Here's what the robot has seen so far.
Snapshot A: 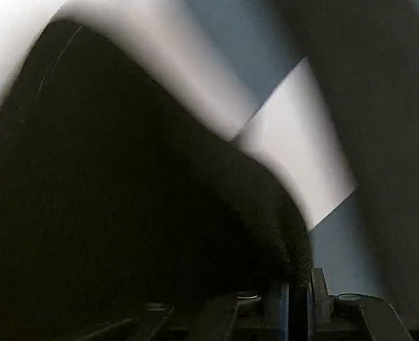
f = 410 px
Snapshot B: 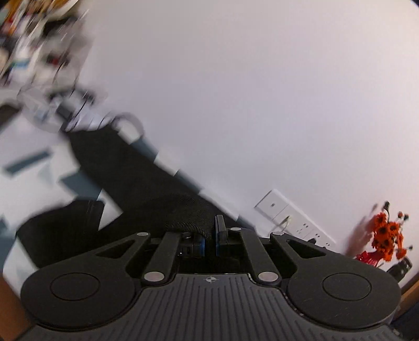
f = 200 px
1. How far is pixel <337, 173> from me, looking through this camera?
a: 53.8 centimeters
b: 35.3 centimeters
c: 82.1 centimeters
a
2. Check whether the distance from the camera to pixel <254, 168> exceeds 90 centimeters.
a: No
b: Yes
a
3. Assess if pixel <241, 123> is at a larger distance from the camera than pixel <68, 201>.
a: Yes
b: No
a
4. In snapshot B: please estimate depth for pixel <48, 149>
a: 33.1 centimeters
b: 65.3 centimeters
a
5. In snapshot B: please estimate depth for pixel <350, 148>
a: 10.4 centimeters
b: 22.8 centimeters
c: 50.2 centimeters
c
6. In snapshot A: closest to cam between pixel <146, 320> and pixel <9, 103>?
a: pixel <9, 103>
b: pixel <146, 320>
b
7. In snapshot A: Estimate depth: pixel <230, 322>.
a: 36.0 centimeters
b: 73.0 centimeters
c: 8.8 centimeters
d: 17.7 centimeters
c
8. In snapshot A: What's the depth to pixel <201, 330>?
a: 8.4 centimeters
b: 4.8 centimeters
a
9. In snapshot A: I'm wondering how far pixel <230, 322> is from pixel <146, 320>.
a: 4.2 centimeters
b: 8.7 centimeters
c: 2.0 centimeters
c
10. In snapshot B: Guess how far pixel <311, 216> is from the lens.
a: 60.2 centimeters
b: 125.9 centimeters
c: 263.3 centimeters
a
